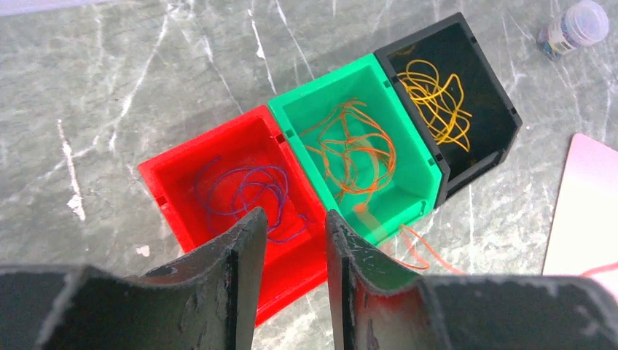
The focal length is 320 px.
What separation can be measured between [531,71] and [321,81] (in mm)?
358

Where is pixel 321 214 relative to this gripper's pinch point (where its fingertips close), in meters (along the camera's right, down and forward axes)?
(0.017, 0.016, 0.131)

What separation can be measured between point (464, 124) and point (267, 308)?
31.4 cm

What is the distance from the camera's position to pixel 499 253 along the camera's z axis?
40.6cm

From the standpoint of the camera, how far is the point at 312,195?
28.2 centimetres

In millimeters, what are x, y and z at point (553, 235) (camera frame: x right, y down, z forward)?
(336, 80, 425)

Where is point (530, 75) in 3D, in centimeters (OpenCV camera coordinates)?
(32.4, -14.8, 45.3)

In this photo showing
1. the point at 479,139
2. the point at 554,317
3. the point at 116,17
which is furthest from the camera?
the point at 479,139

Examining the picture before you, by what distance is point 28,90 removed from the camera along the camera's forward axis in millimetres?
313

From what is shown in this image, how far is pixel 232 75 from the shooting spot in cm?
35.9

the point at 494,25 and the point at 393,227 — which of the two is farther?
the point at 494,25

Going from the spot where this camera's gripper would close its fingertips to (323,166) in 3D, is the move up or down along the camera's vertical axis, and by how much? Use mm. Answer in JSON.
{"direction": "up", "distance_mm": 29}

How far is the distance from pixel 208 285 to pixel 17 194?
1.153ft

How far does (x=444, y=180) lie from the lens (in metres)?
0.32

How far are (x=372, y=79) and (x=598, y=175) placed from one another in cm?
39.5

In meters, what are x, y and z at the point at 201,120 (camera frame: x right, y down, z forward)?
(-0.118, -0.062, 0.346)

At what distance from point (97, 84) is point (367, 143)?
0.990 ft

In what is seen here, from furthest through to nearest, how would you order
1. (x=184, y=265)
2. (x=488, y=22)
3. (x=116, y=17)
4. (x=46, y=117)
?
(x=488, y=22), (x=116, y=17), (x=46, y=117), (x=184, y=265)

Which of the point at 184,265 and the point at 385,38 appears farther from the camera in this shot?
the point at 385,38

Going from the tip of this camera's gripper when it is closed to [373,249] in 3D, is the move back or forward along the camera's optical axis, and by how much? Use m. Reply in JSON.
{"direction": "back", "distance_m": 0.054}

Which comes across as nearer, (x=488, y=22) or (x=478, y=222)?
(x=478, y=222)

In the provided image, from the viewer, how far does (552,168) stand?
441 mm

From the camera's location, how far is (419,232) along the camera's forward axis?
38.5 cm

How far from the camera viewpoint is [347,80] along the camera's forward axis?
31.4 cm

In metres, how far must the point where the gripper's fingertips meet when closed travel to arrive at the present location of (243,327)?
0.06

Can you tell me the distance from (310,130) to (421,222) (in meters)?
0.18

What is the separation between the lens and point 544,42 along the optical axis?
0.45 meters
